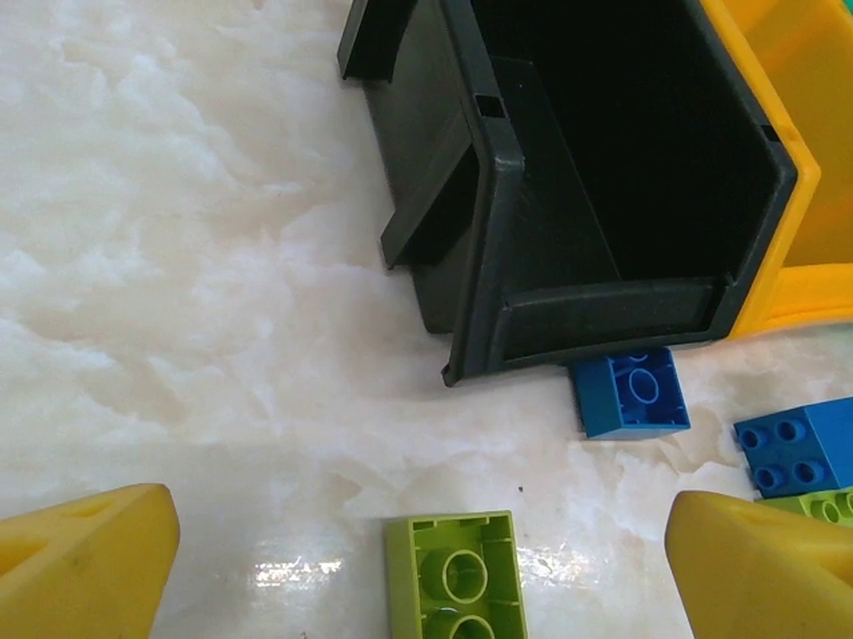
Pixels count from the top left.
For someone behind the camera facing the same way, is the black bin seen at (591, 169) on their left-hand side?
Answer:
no
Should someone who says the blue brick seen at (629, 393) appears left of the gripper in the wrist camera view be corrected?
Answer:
yes
